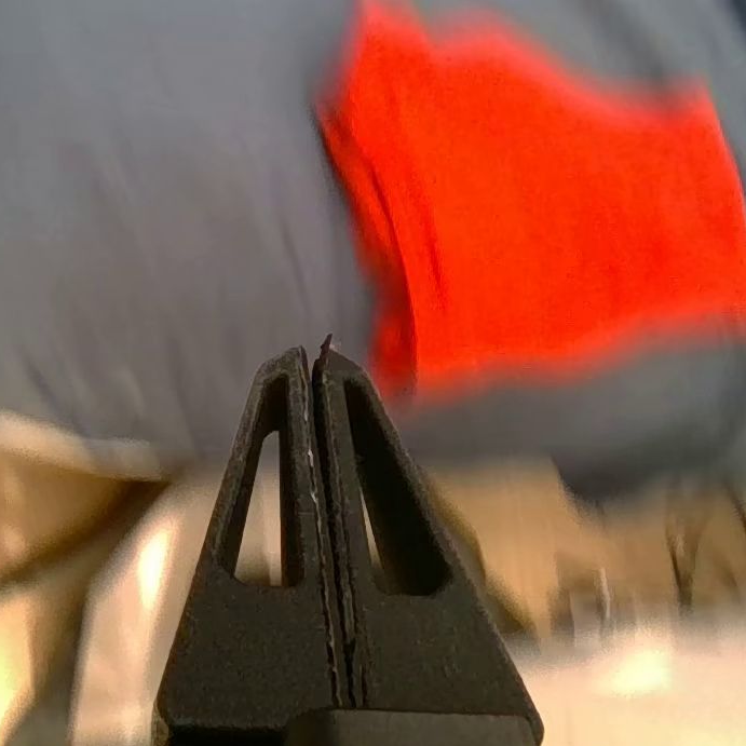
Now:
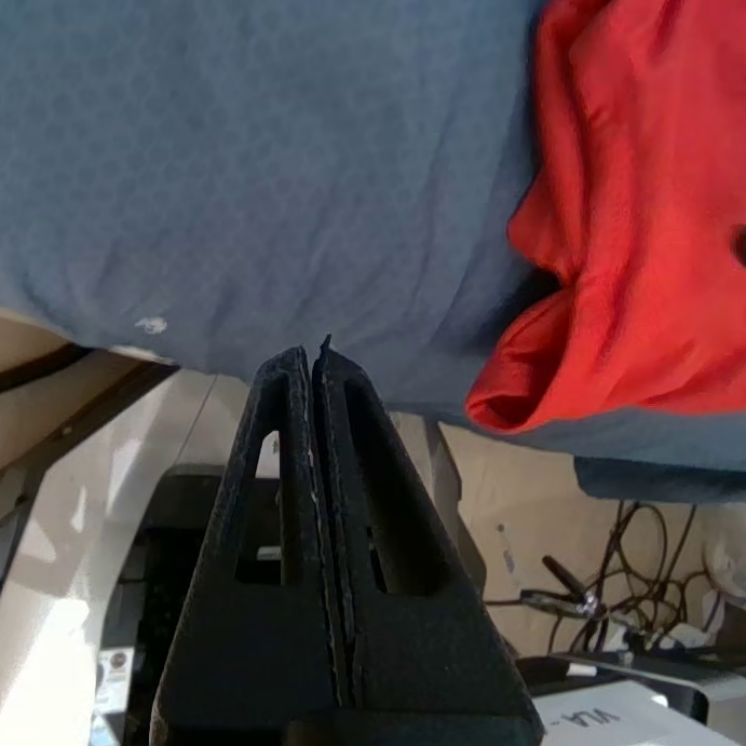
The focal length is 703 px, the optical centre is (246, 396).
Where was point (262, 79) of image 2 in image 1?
[144, 189]
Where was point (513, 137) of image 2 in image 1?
[331, 191]
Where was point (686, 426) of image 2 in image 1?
[589, 384]
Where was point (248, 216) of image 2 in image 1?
[163, 280]
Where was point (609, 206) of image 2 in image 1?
[406, 211]
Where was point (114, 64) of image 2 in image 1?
[49, 198]
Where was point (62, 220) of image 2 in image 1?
[40, 308]
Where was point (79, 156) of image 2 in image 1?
[40, 260]
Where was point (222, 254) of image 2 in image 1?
[155, 312]
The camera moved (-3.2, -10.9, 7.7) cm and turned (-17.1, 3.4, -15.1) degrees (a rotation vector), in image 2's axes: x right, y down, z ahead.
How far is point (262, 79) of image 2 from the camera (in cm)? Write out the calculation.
Same point in image 1: (144, 189)
Lens distortion: small
Without the rotation = (144, 189) rotated by (17.1, -3.4, 15.1) degrees = (180, -101)
Disparity in y = -101 - 79 = -180 px
Pixels from centre = -101 - 396 = -497 px
Depth = (focal length * move down - pixels from centre * move ahead) / disparity = (703 * (-10.9) - (-497) * 7.7) / (-180) = (-7662.7 - (-3826.9)) / (-180) = -3835.8 / (-180) = 21.3 cm
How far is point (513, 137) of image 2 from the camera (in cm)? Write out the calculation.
Same point in image 1: (331, 191)
Lens distortion: small
Without the rotation = (331, 191) rotated by (17.1, -3.4, 15.1) degrees = (385, -31)
Disparity in y = -31 - 137 = -168 px
Pixels from centre = -31 - 396 = -427 px
Depth = (focal length * move down - pixels from centre * move ahead) / disparity = (703 * (-10.9) - (-427) * 7.7) / (-168) = (-7662.7 - (-3287.9)) / (-168) = -4374.8 / (-168) = 26.0 cm
